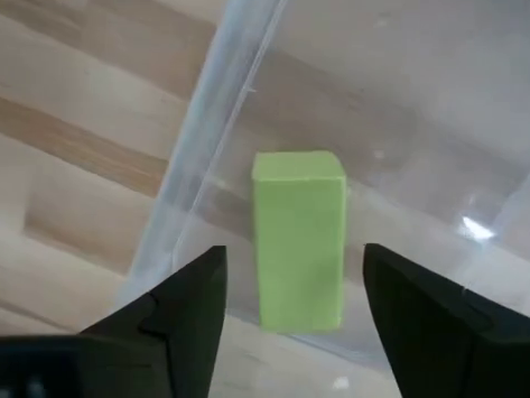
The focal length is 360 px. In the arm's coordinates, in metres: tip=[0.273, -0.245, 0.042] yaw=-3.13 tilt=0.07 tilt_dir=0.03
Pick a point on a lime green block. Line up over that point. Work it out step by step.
Lime green block: at (298, 241)
Going straight down, the gripper lands at: (300, 234)
Gap right in the image ≈ -0.001 m
Gap up in the image ≈ -0.003 m
Image right, in the arm's axes = (cos(yaw), sin(yaw)) = (cos(-3.13), sin(-3.13)) = (-1.000, -0.012)
Image up, in the arm's axes = (-sin(yaw), cos(yaw)) = (0.012, -1.000)
Move = gap right × image right + gap up × image up = -0.001 × (-1.000, -0.012) + (-0.003) × (0.012, -1.000) = (0.001, 0.003) m
Goal = tip + move = (0.273, -0.245) + (0.001, 0.003) = (0.274, -0.242) m
Distance to move = √(0.001² + 0.003²) = 0.003 m
Lined up before the move (within 0.02 m)? 0.003 < 0.02, so yes
